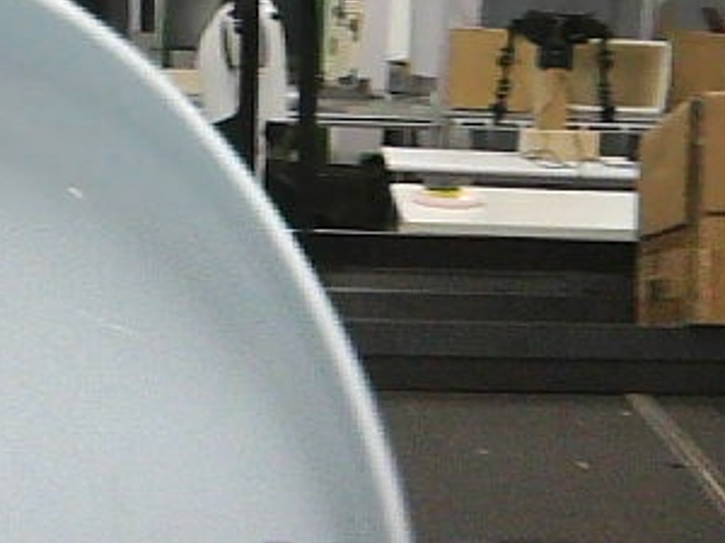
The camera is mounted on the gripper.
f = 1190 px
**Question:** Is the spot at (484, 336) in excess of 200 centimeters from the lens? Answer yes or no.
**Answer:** No.

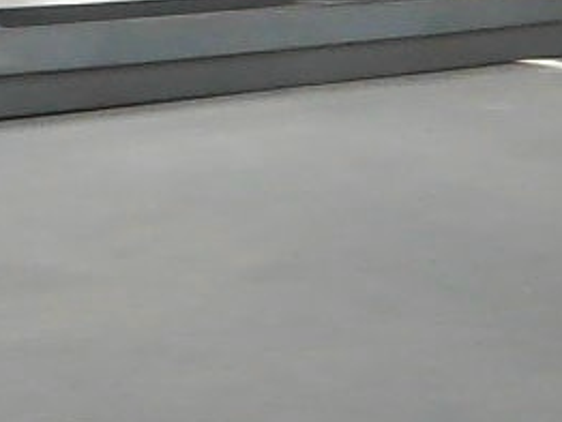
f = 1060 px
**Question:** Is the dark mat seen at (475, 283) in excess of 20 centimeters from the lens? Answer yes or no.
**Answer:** Yes.

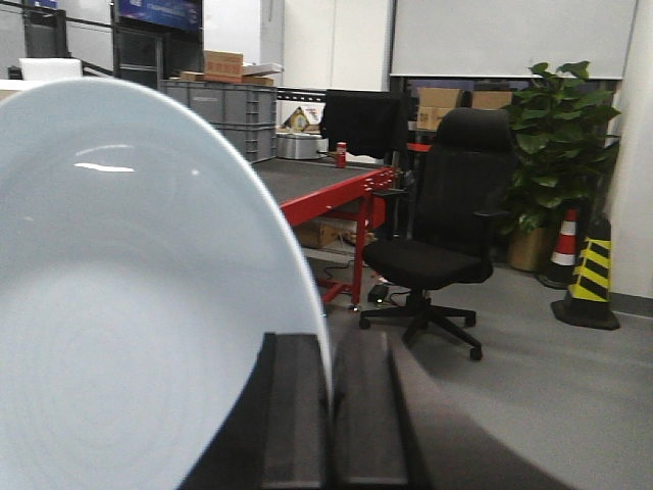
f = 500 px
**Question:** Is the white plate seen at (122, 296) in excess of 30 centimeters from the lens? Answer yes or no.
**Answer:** No.

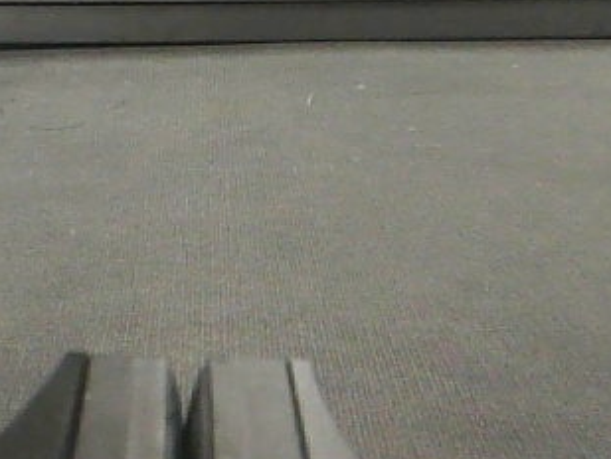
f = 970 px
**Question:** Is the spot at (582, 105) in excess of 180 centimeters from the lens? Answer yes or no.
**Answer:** No.

